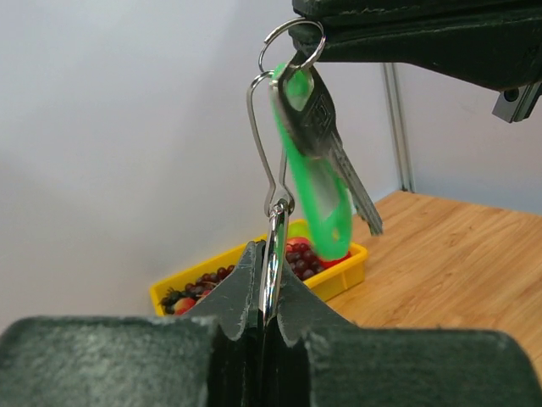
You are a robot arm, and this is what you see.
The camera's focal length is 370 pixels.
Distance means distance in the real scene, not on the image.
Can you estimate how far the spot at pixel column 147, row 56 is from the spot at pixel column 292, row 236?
18.0in.
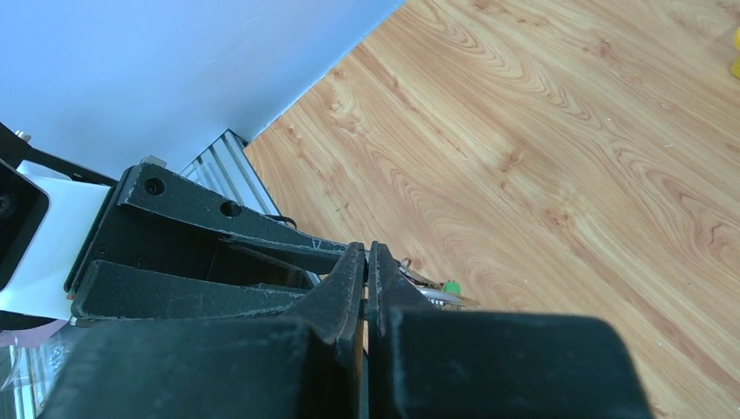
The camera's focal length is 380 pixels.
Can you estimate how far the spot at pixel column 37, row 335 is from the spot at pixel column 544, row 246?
32.2in.
